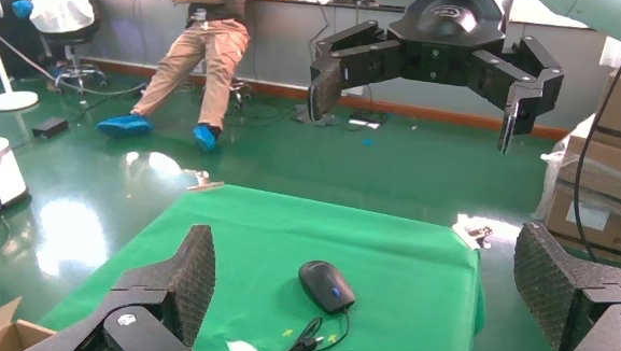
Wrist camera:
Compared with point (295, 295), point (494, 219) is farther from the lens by 146 cm.
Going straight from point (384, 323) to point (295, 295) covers 14 cm.
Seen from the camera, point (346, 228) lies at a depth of 86 cm.
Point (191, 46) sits 311 cm from the camera.
